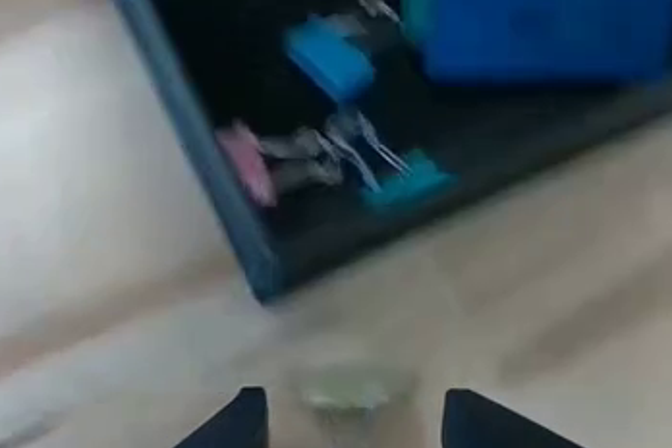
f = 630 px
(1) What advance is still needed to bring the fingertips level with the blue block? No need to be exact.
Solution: The blue block is 41 millimetres ahead.
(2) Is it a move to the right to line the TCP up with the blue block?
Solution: Yes.
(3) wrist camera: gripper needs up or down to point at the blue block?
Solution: It's up.
